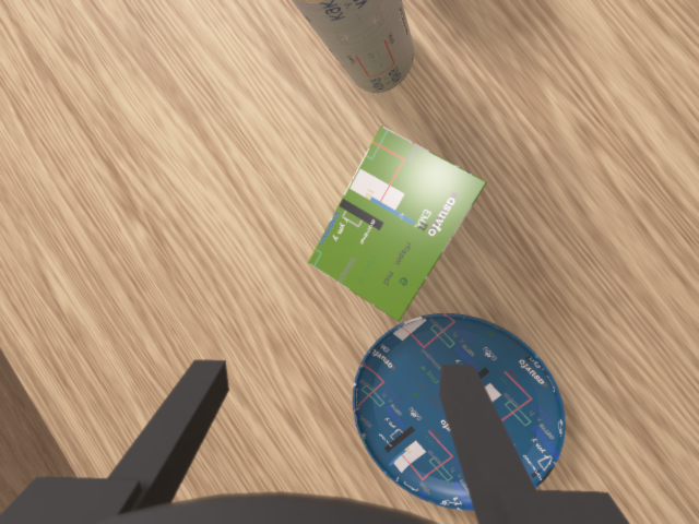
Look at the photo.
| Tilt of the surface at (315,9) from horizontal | 90° |
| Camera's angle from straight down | 18° |
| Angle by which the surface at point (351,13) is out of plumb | 0° |
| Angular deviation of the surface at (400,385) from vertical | 90° |
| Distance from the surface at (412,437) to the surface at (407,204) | 20 cm |
